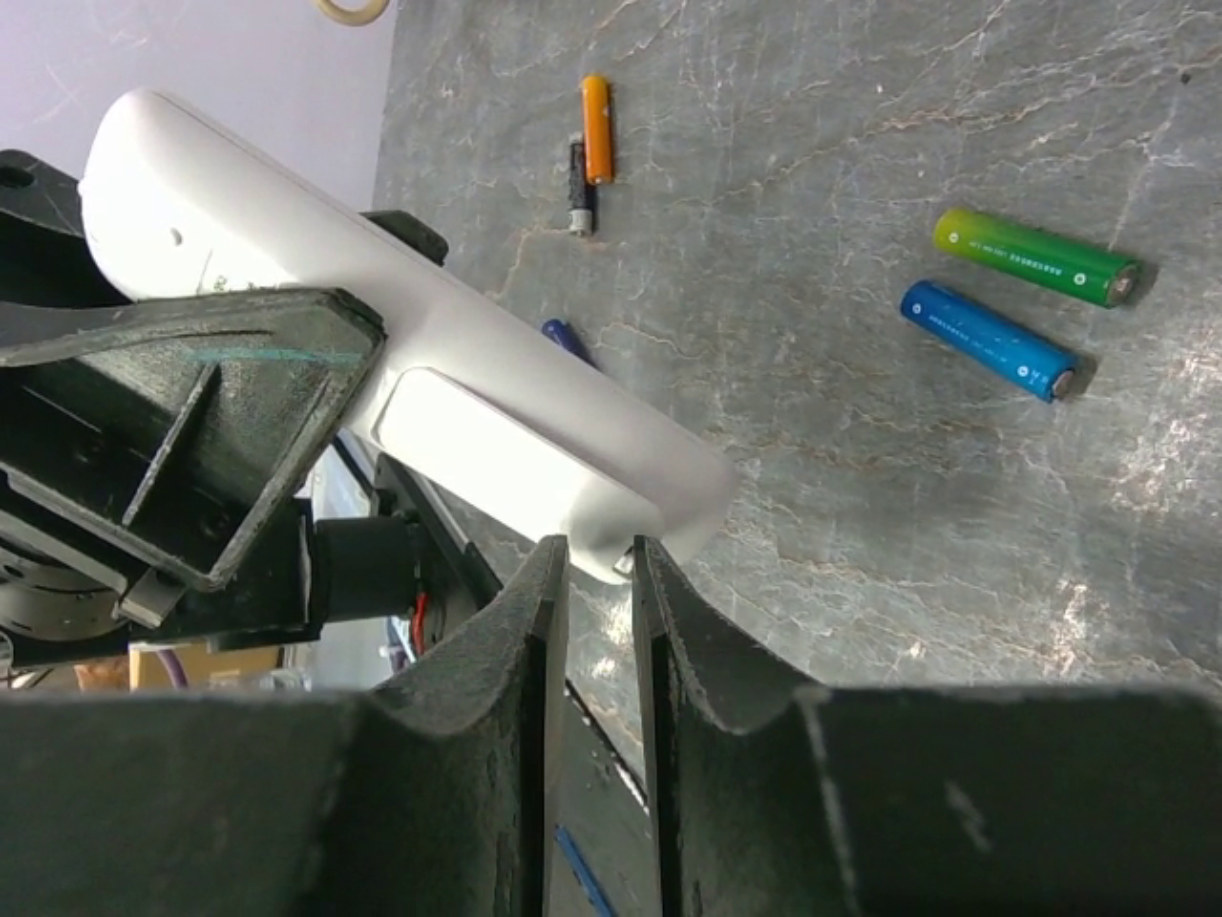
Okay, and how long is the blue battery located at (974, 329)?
42 millimetres.

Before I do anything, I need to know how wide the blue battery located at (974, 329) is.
11 millimetres.

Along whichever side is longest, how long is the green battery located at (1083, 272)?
43 millimetres.

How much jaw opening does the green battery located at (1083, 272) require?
10 millimetres.

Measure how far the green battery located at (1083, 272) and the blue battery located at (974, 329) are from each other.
25 millimetres.

